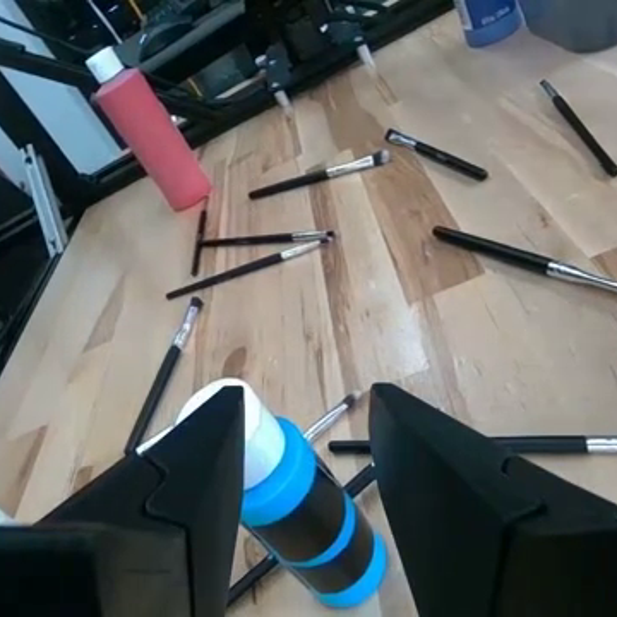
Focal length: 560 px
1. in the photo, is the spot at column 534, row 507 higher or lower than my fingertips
lower
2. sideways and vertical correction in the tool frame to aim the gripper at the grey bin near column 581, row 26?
right by 22.0 cm, then up by 10.8 cm
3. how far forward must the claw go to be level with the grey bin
35.0 cm
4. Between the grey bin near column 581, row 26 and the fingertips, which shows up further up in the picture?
the grey bin near column 581, row 26
